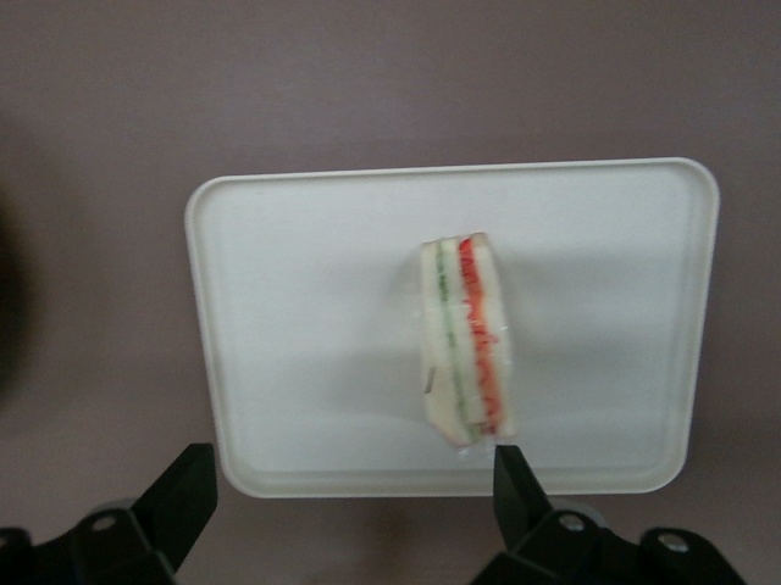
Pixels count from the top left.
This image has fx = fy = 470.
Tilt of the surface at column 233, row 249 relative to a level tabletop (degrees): 1°
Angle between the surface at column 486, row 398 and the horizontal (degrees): 37°
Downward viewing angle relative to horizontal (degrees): 76°
